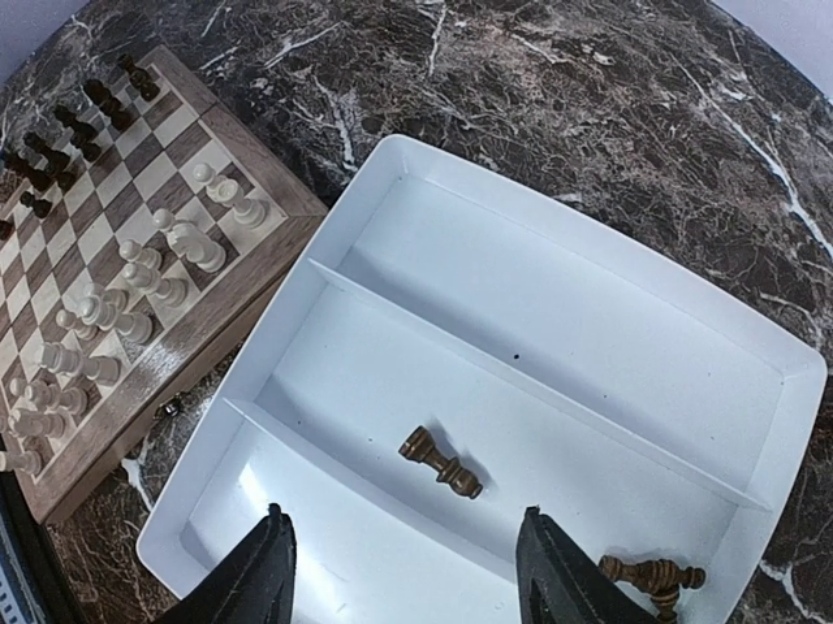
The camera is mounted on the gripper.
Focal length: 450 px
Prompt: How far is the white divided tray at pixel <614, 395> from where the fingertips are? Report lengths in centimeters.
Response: 15.1 centimeters

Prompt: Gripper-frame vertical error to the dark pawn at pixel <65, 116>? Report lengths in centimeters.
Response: up by 11.7 centimeters

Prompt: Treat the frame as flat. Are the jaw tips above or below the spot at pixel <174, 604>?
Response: above

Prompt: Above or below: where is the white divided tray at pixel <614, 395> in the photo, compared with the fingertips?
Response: above

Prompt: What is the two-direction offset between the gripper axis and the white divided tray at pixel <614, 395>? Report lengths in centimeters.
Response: right by 10.4 centimeters; down by 3.7 centimeters

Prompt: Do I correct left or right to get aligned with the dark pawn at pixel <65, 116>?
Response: left

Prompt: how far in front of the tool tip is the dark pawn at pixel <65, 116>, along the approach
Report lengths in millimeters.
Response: 245 millimeters

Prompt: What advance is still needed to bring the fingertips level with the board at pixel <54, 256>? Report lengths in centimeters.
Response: 18.9 centimeters

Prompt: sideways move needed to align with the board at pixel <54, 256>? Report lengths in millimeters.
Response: left by 262 millimeters

